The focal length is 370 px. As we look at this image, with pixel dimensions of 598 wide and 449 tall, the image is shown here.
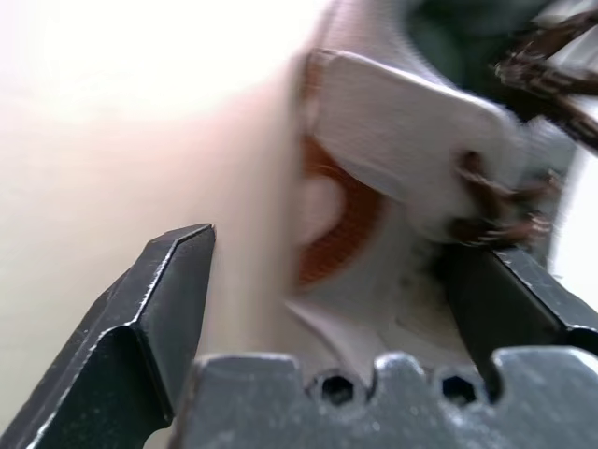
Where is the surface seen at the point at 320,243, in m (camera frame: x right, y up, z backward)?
(0.007, -0.005, -0.095)

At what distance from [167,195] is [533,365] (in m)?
0.09

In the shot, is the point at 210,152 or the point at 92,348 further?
the point at 210,152

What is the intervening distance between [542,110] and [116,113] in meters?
0.10

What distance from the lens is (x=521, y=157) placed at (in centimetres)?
7.0

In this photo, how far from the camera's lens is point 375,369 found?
5.8cm

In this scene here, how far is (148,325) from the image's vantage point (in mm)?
61

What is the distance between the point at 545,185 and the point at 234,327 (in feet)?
0.27

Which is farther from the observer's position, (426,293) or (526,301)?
(426,293)

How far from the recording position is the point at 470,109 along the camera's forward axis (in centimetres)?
6.9

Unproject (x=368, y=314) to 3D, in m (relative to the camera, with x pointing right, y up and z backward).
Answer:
(0.019, -0.024, -0.096)

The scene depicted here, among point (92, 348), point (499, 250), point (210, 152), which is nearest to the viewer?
point (92, 348)

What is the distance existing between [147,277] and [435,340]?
2.79 inches

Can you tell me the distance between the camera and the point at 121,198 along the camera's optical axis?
10.0 centimetres

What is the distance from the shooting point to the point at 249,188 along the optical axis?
0.358ft

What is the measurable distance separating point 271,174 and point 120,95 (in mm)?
48

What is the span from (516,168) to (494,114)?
0.01 m

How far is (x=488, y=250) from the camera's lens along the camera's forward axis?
0.251ft

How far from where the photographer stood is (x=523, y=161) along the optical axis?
7.1 centimetres

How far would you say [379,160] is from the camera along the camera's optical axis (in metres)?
0.08

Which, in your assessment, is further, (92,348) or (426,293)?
(426,293)

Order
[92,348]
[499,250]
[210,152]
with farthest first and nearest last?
[210,152] > [499,250] > [92,348]

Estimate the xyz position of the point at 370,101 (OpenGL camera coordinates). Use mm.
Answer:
(16, 25, -76)
